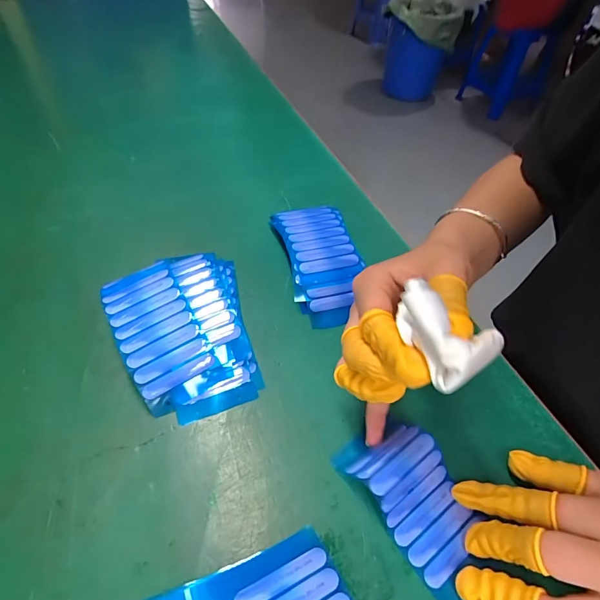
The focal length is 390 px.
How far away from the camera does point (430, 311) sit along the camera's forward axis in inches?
6.87

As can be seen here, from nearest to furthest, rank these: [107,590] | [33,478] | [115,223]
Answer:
[107,590]
[33,478]
[115,223]

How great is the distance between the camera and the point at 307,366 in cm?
29.8

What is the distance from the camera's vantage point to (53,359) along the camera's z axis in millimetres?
294

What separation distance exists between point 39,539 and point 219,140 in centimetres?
45.3

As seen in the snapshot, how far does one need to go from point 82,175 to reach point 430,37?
214.9 cm

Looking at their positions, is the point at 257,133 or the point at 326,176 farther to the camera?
the point at 257,133

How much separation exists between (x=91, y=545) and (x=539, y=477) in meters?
0.261

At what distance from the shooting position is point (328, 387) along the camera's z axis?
0.287 m

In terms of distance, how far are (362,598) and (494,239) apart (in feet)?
0.852

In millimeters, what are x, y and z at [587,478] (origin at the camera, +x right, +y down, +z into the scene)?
(165, 102, 225)

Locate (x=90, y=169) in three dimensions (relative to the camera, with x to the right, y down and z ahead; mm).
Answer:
(-239, -149, 447)

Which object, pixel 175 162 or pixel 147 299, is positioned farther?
pixel 175 162

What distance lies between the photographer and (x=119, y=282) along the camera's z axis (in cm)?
30.2

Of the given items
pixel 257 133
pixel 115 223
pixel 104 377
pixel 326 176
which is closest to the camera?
pixel 104 377

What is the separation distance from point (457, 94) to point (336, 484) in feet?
8.239

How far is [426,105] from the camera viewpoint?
217.9cm

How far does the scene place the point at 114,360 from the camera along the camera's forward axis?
0.290 m

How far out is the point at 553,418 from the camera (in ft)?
0.913

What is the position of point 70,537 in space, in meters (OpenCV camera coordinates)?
(-0.129, 0.134, 0.220)

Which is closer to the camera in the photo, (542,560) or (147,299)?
(542,560)

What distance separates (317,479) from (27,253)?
0.325m

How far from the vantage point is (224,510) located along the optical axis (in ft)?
0.763
